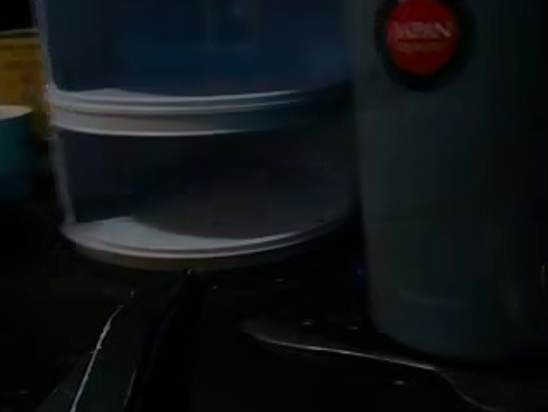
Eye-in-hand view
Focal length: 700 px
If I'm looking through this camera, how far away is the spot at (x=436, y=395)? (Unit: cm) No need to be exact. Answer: 31 centimeters or so.
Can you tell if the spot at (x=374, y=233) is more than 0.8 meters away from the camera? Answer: Nope
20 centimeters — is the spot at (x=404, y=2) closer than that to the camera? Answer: Nope
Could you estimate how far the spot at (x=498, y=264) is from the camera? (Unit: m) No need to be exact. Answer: Looks like 0.31 meters.
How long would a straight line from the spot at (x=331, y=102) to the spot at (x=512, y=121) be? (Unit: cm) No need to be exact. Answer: Roughly 18 centimeters.
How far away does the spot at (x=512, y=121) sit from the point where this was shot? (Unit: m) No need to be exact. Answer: The spot at (x=512, y=121) sits about 0.29 meters away.
